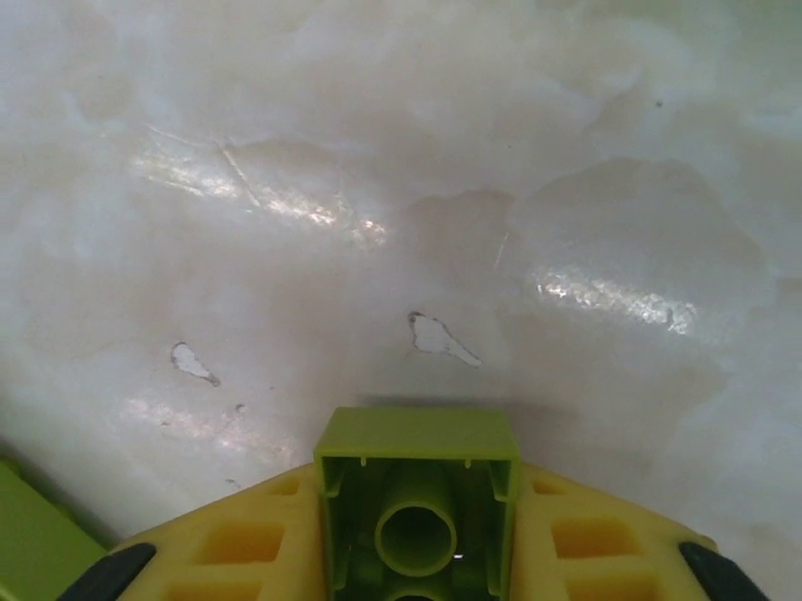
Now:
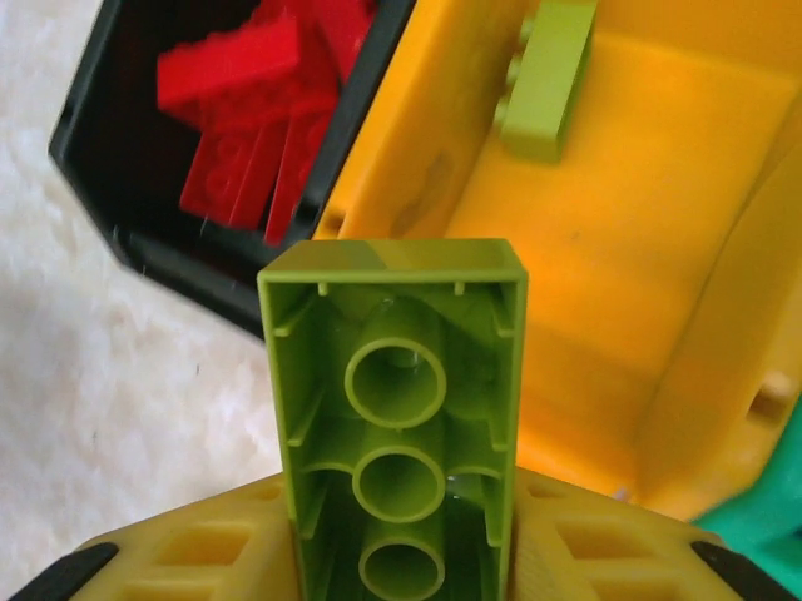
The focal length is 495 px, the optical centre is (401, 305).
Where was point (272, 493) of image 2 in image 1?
on the gripper
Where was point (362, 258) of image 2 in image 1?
moved
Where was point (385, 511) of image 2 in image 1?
moved
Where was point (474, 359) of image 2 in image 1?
moved
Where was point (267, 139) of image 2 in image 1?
out of view
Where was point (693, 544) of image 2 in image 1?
on the gripper
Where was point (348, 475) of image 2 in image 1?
moved
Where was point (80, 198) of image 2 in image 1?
out of view
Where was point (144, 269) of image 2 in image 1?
out of view
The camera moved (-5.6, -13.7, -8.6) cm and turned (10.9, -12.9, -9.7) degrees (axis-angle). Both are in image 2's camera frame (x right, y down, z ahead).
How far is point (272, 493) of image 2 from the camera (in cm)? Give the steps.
Same point in image 1: it moves with the camera, so can't triangulate
Depth ≈ 7.9 cm
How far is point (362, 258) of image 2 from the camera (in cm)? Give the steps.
Same point in image 1: it moved, so can't triangulate
Depth ≈ 6.7 cm
